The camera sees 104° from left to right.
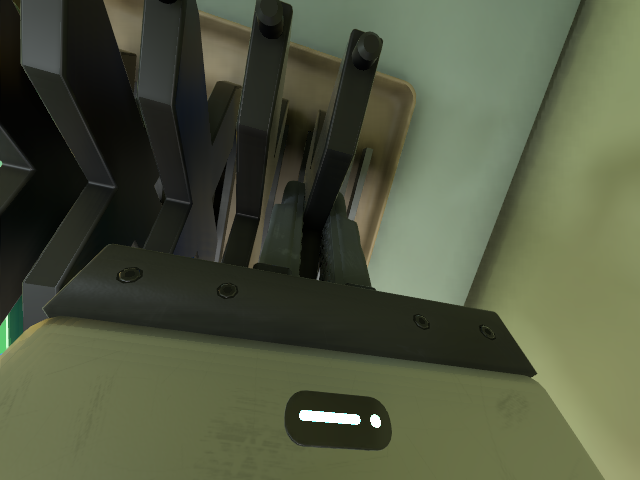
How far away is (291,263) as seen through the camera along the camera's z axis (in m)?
0.090

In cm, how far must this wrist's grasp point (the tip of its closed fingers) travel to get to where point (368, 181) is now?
7.2

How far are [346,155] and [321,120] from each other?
3.09 inches

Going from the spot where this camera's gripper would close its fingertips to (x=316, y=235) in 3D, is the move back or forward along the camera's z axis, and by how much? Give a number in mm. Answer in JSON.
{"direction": "back", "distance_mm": 23}

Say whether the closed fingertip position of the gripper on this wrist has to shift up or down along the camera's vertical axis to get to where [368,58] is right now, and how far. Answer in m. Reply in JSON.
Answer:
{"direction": "up", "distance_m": 0.034}

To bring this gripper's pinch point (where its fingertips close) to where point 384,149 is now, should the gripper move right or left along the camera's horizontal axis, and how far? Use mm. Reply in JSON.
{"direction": "right", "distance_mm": 55}

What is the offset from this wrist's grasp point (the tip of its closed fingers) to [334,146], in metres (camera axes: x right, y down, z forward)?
(0.010, -0.011, -0.058)

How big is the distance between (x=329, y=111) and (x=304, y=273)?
0.070 metres

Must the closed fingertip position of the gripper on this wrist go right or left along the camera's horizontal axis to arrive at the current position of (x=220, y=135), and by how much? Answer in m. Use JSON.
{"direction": "left", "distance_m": 0.051}

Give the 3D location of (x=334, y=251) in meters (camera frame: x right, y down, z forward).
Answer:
(0.006, 0.005, 0.102)

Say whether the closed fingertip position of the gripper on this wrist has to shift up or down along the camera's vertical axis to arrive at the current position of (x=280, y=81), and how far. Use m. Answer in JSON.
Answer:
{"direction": "up", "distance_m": 0.031}

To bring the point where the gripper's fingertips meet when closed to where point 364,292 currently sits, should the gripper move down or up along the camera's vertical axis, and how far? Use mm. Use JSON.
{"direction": "down", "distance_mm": 38}

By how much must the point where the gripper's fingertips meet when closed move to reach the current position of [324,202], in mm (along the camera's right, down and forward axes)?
(7, 7, -37)

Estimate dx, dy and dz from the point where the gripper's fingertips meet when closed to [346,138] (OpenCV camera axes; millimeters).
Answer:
(14, -14, -58)

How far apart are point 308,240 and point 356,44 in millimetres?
79

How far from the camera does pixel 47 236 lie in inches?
4.72

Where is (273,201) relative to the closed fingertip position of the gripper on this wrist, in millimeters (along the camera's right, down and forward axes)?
(-30, -5, 37)

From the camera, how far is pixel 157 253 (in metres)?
0.061

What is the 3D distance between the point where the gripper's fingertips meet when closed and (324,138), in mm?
55

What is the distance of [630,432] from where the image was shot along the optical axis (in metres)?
0.136
